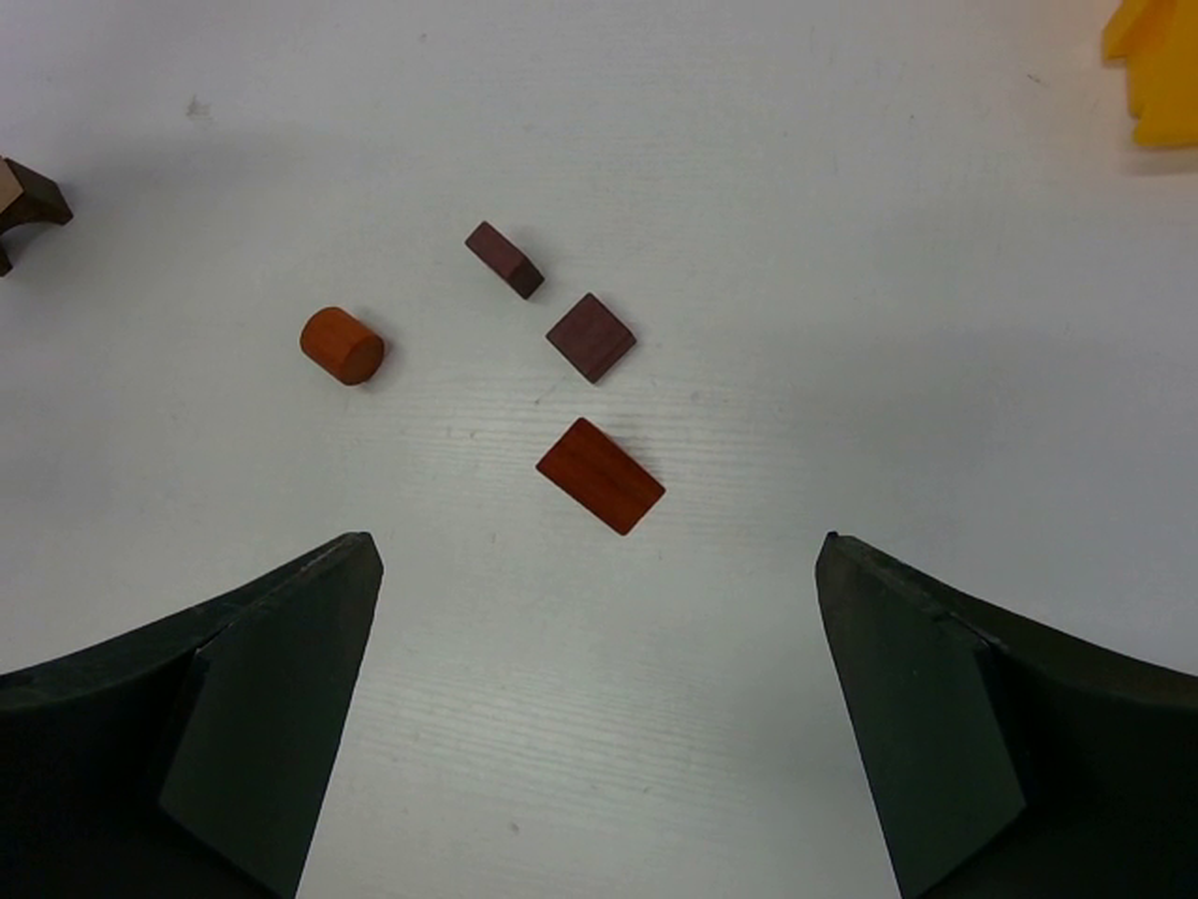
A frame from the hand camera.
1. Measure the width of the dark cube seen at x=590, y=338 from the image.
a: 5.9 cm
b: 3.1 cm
b: 3.1 cm
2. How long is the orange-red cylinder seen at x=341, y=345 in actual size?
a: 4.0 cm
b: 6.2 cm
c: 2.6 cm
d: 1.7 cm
a: 4.0 cm
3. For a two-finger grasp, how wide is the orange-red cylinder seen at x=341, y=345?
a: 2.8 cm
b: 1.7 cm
a: 2.8 cm
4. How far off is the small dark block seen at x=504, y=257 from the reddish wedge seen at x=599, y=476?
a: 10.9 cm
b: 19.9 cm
a: 10.9 cm
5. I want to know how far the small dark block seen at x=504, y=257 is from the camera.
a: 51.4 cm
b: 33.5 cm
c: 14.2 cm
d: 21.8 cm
b: 33.5 cm
